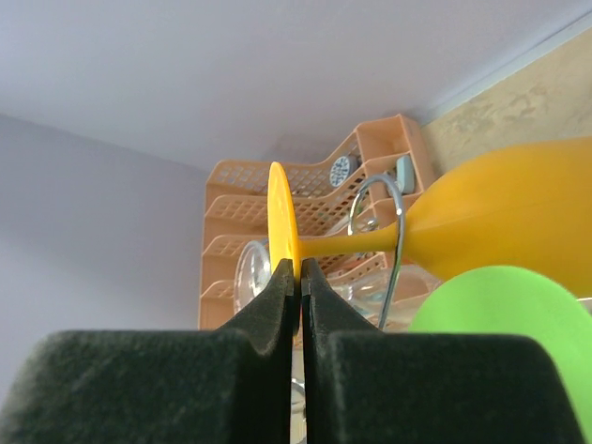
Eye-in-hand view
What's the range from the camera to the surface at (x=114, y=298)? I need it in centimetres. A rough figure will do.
The surface at (x=114, y=298) sits about 74 centimetres away.
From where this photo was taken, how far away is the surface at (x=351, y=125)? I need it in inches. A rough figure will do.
Roughly 27 inches from the viewpoint.
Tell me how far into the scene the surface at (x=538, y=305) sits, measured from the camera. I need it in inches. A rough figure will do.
Approximately 4 inches.
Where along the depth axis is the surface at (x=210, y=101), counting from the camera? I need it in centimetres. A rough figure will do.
Around 65 centimetres.
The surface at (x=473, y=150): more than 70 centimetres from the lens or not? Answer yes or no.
no
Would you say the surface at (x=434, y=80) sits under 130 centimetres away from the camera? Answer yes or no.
yes
